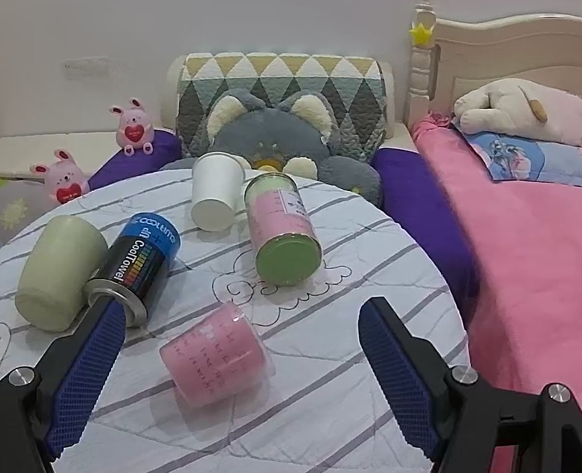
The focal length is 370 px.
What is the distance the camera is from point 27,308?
0.891 feet

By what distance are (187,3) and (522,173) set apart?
120.1cm

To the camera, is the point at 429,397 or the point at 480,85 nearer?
the point at 429,397

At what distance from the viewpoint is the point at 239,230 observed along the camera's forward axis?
447 millimetres

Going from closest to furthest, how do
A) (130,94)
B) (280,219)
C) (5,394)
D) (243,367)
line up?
(5,394) < (243,367) < (280,219) < (130,94)

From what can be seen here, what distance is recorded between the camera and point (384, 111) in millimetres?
1065

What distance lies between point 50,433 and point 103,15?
1.490 metres

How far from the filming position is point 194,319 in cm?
33.1

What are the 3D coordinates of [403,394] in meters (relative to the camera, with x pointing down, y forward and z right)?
(0.042, 0.089, 0.030)

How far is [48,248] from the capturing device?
0.298 metres

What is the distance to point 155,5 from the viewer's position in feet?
3.490

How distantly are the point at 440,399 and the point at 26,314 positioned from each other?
1.135 feet

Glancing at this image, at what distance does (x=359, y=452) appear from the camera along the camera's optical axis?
22.9 centimetres

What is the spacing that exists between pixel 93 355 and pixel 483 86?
138.2 cm

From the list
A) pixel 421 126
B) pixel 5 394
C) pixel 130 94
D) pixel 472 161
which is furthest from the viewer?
pixel 130 94

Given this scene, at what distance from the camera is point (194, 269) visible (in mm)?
387

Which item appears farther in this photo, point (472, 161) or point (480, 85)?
point (480, 85)

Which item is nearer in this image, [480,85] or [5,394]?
[5,394]

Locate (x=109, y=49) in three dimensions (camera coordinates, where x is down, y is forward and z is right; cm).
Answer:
(-72.1, 117.1, -68.9)

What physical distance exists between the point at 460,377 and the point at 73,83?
165.3 centimetres

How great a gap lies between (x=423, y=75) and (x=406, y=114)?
6.02 inches

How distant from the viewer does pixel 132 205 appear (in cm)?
48.3

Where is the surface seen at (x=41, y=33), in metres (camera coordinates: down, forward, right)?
(-0.844, 1.112, -1.022)
